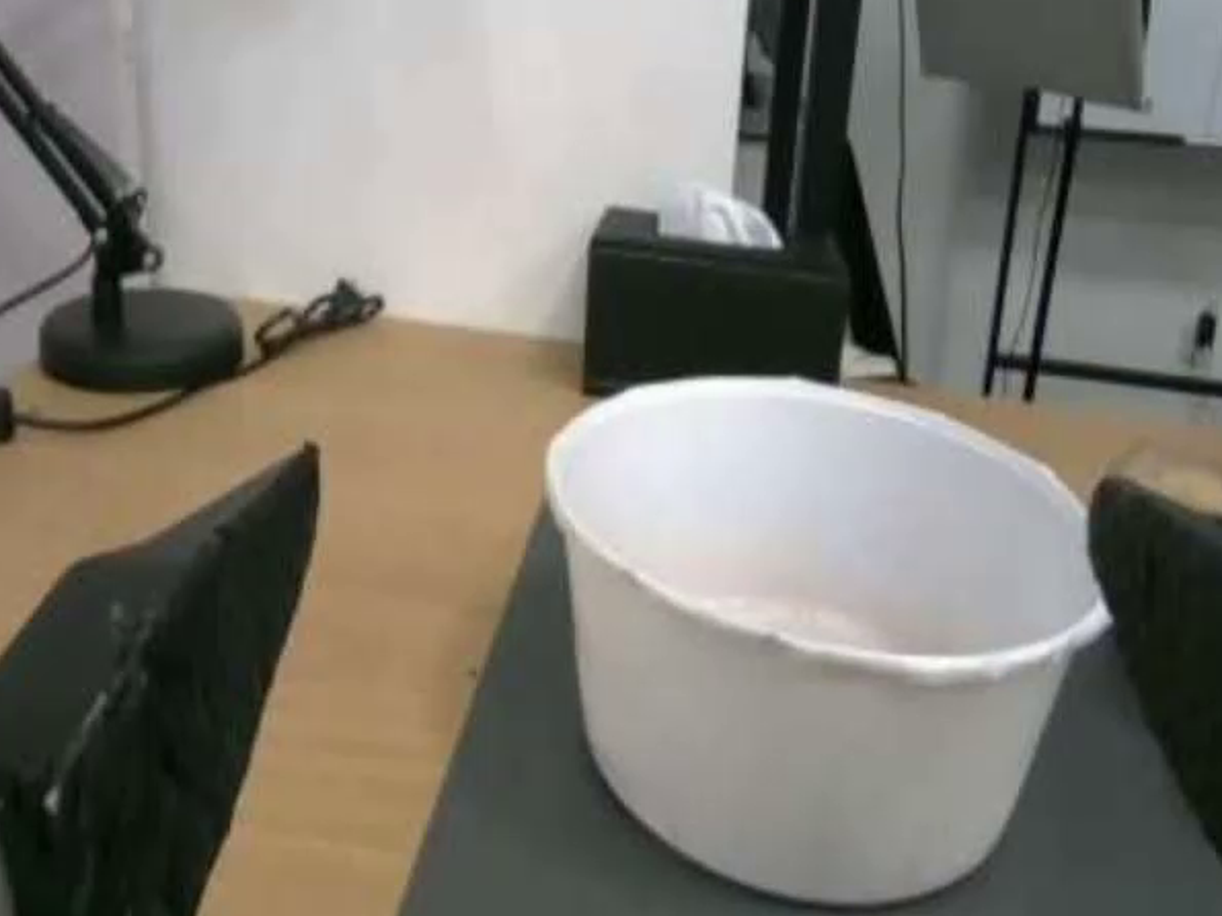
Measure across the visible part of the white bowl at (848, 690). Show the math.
Real size ≈ 21.1 cm
Edge pixels: (799, 382), (883, 901)
Apparent size = sqrt((883 - 799)^2 + (901 - 382)^2) = 526 px
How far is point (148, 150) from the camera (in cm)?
85.7
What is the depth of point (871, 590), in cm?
49.7
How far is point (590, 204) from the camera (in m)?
0.845
